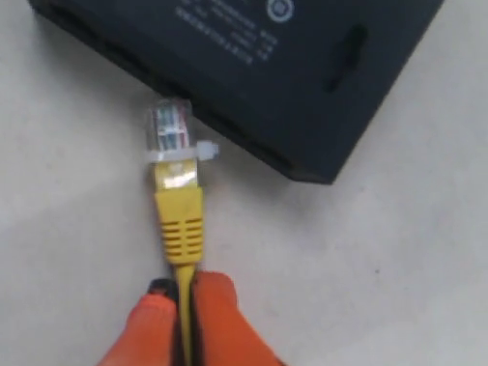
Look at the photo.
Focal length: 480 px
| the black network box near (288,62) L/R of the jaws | right |
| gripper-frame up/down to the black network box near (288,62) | up: 6 cm |
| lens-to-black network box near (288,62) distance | 10 cm |
